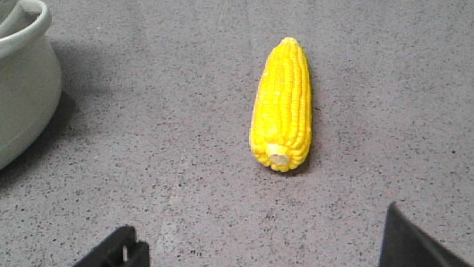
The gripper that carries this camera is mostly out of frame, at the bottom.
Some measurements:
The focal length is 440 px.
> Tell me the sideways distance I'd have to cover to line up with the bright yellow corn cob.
0.7 in right
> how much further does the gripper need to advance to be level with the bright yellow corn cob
9.2 in
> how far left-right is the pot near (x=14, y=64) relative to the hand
7.7 in left
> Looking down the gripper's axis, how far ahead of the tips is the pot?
10.0 in
